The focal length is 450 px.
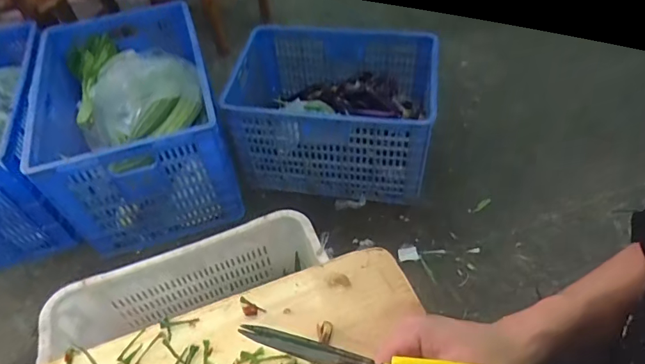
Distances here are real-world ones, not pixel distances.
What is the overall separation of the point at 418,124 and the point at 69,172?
0.89 meters

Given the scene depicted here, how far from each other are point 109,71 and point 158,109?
40.3 centimetres

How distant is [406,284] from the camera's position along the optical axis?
1.437ft

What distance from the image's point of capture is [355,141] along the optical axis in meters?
1.30

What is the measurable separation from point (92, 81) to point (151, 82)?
10.53 inches

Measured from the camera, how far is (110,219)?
1.26m

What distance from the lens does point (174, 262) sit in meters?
1.03

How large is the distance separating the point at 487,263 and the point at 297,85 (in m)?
0.96

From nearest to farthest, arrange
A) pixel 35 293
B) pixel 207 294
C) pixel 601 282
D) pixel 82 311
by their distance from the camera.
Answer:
pixel 601 282, pixel 82 311, pixel 207 294, pixel 35 293

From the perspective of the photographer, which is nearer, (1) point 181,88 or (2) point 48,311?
(2) point 48,311

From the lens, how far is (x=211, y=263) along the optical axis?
1077 millimetres

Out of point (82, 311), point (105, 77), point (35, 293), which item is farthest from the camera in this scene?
point (105, 77)

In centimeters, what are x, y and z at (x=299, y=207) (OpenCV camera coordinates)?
(-8.1, 9.0, 155.4)

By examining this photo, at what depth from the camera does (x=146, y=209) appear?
1270 mm

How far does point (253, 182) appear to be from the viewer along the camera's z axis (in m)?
1.52

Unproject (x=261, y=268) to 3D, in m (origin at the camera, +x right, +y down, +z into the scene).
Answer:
(-0.158, 0.224, 1.153)

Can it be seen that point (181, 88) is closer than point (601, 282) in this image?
No

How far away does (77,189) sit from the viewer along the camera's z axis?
113.9 centimetres

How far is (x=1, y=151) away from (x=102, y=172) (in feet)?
0.87

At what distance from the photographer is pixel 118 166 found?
113.4 centimetres

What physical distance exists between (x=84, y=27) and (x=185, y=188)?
68.8cm

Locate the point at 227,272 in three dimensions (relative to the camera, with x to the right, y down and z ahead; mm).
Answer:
(-237, 224, 1114)

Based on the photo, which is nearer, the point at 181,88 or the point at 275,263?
the point at 275,263
